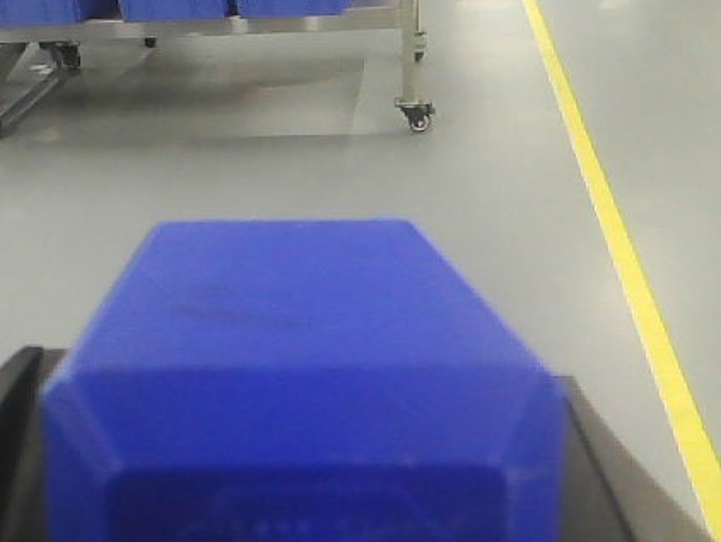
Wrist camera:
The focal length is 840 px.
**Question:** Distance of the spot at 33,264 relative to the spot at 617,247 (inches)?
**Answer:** About 55.9 inches, straight-line.

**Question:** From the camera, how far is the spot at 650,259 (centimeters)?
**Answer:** The depth is 197.9 centimeters.

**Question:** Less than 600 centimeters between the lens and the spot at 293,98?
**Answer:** Yes.

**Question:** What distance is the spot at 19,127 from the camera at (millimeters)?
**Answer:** Looks like 2867 millimeters.

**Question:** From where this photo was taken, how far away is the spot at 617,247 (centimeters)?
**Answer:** It's roughly 202.6 centimeters from the lens.

